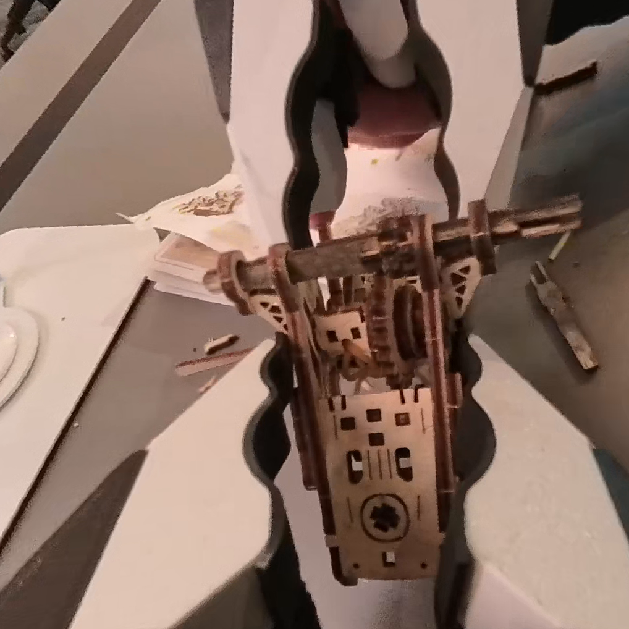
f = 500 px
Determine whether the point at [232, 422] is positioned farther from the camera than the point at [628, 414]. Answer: Nope.
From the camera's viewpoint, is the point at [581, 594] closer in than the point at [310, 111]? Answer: Yep.
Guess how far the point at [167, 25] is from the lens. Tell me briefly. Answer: Depth: 52.9 centimetres.
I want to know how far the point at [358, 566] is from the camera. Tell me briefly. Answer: Approximately 12.1 centimetres.
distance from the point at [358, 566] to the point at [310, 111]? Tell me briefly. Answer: About 13.4 centimetres apart.
